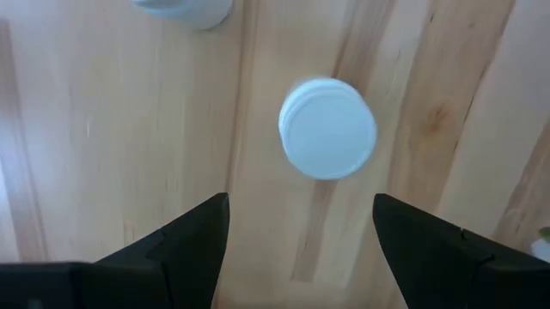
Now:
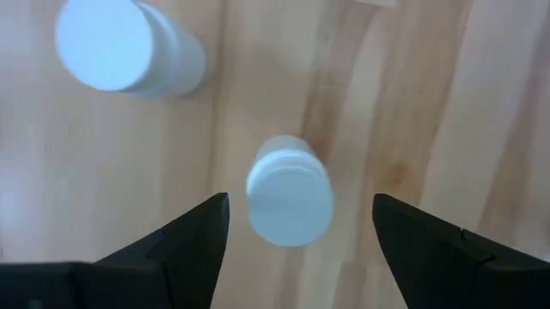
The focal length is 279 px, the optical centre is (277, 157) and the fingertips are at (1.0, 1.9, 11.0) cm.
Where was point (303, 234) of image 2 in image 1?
[340, 167]
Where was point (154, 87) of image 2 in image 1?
[176, 7]
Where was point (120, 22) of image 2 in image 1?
out of view
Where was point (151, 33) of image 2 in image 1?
out of view
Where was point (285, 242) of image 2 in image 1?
[317, 174]
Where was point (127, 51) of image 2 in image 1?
out of view
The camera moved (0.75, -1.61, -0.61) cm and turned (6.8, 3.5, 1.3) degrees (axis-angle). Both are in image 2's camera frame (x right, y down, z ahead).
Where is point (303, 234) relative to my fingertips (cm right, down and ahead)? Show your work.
Match in image 1: (340, 167)
Lens distortion: small
With the camera's turn undone = (340, 167) rotated by (-6.8, -3.5, -1.3) degrees = (323, 199)
Disparity in y = 199 - 234 = -35 px
Pixels from centre = 199 - 157 = 42 px
Depth = (focal length * move down - pixels from centre * move ahead) / disparity = (279 * (-1.61) - 42 * (-0.61)) / (-35) = (-449.19 - (-25.62)) / (-35) = -423.57 / (-35) = 12.1 cm
Right of the camera = (x - centre x) * depth / focal length = (303 - 277) * 12.1 / 279 = 1.1 cm
Down from the camera = (y - centre y) * depth / focal length = (234 - 157) * 12.1 / 279 = 3.3 cm
Offset = (right, down, depth) - fingertips = (1.1, 3.3, 12.1) - (1.0, 1.9, 11.0) = (0.1, 1.4, 1.1) cm
Between the fingers? maybe
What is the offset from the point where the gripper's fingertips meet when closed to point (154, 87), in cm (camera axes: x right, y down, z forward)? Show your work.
Match in image 1: (176, 7)
Lens distortion: small
With the camera's turn undone = (176, 7) rotated by (-6.8, -3.5, -1.3) degrees = (159, 47)
Disparity in y = 47 - 87 = -40 px
Pixels from centre = 47 - 157 = -110 px
Depth = (focal length * move down - pixels from centre * move ahead) / disparity = (279 * (-1.61) - (-110) * (-0.61)) / (-40) = (-449.19 - 67.1) / (-40) = -516.29 / (-40) = 12.9 cm
Right of the camera = (x - centre x) * depth / focal length = (154 - 277) * 12.9 / 279 = -5.7 cm
Down from the camera = (y - centre y) * depth / focal length = (87 - 157) * 12.9 / 279 = -3.2 cm
Offset = (right, down, depth) - fingertips = (-5.7, -3.2, 12.9) - (1.0, 1.9, 11.0) = (-6.7, -5.1, 1.9) cm
Between the fingers? no
